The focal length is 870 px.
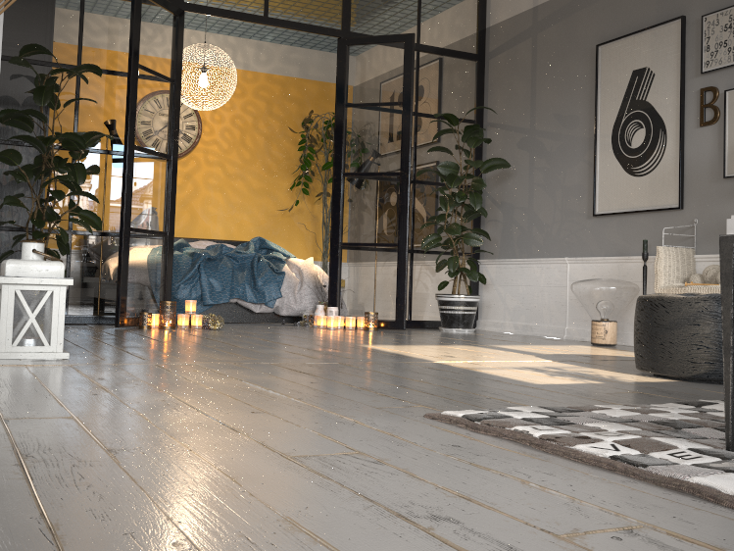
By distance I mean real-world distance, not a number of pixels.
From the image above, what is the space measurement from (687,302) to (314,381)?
5.05ft

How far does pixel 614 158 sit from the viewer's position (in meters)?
5.97

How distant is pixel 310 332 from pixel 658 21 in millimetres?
3131

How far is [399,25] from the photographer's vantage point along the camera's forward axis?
7.13 metres

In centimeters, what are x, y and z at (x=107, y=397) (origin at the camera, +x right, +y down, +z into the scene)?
(-72, 34, 243)

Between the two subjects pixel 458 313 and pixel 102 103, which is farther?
pixel 458 313

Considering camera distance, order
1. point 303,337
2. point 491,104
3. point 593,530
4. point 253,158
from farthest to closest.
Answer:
point 253,158 → point 491,104 → point 303,337 → point 593,530

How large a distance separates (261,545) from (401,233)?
5.61 m

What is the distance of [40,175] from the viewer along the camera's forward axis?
208 inches

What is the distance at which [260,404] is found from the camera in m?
2.41

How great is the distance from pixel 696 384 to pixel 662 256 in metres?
1.98

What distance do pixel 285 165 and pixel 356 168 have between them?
9.30 feet

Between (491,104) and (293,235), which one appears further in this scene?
(293,235)

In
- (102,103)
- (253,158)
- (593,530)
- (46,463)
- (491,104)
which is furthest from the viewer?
(253,158)

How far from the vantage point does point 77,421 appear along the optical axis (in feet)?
6.65

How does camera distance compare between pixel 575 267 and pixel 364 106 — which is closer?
pixel 575 267

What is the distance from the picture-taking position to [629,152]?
5.85 meters

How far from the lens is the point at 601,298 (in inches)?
218

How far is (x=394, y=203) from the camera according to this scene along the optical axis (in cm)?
671

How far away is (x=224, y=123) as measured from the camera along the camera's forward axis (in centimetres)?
920

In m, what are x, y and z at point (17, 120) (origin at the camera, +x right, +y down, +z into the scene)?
(-2.23, -0.99, 5.50)

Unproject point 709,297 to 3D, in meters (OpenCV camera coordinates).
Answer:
(1.34, 0.09, 3.40)

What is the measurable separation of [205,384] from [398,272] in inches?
155
